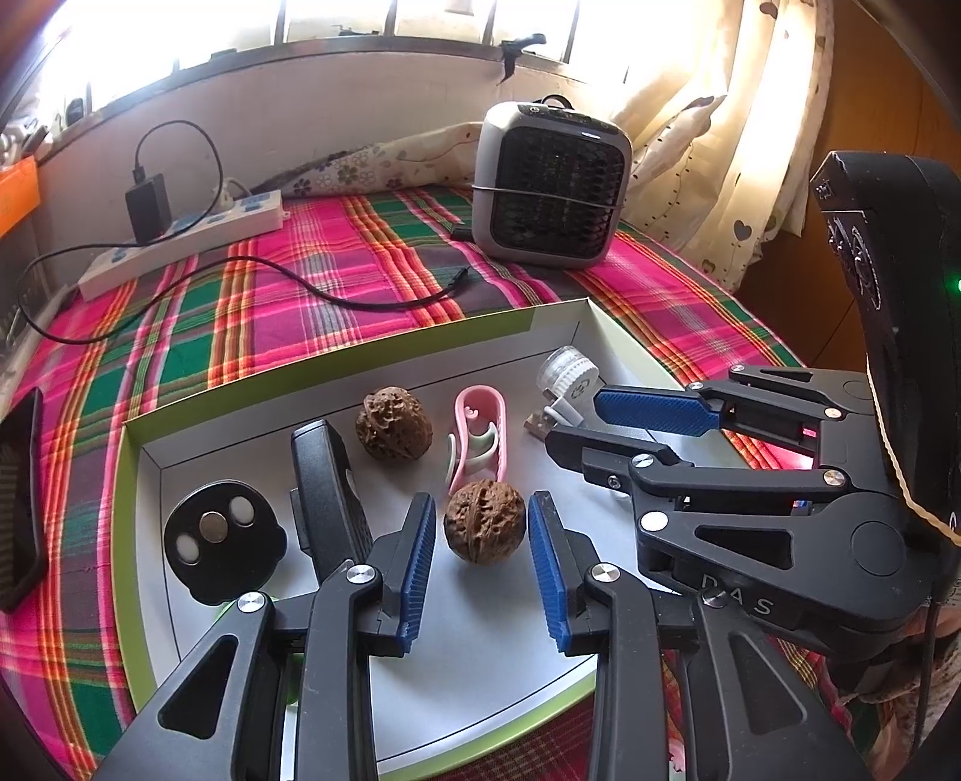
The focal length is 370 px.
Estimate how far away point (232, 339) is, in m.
0.19
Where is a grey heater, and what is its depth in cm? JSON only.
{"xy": [552, 169], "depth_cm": 22.2}
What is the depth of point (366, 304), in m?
0.22
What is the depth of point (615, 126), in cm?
20.3
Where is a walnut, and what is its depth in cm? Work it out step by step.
Position in the image: (485, 519)
Edge pixels: (485, 479), (485, 564)
Apparent size = 564 - 479 = 85 px
Actual size ≈ 2.9 cm
Depth = focal length * actual size / apparent size = 370 * 2.9 / 85 = 12.6 cm
